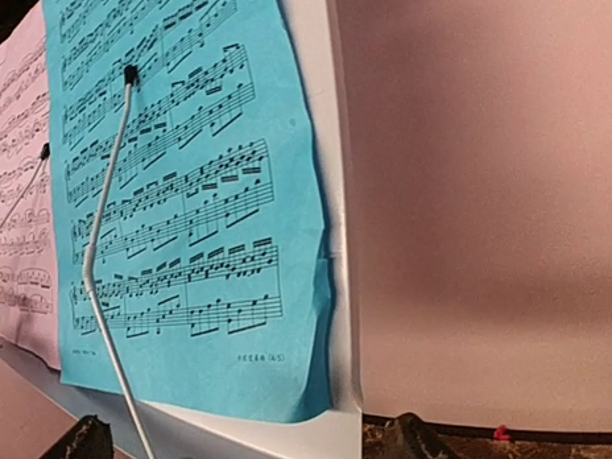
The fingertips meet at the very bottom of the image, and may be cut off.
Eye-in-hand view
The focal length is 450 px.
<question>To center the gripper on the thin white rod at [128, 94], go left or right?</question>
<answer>left</answer>
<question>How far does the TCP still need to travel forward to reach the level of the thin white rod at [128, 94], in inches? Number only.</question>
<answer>6.3</answer>
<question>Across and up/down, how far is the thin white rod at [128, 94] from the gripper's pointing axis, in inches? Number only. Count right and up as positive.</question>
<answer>[-2.4, 1.8]</answer>
